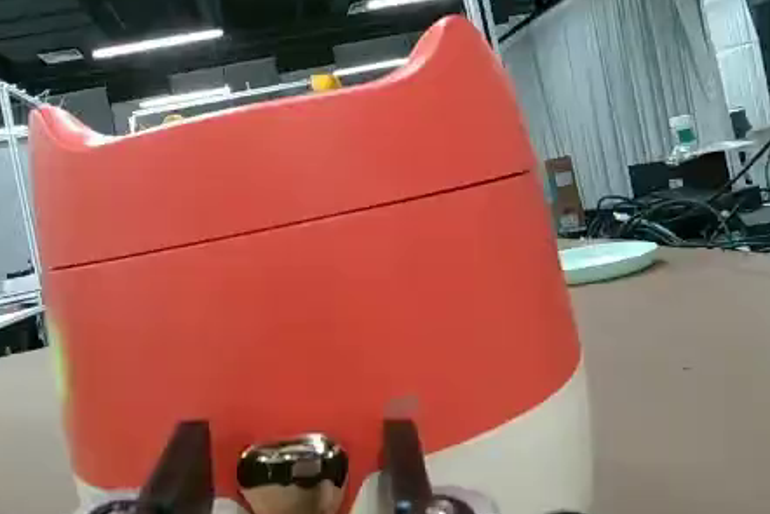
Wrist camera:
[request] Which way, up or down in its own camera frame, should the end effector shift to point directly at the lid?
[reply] up
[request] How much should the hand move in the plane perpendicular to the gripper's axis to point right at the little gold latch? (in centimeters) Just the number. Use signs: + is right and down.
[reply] (-0.1, 0.4)
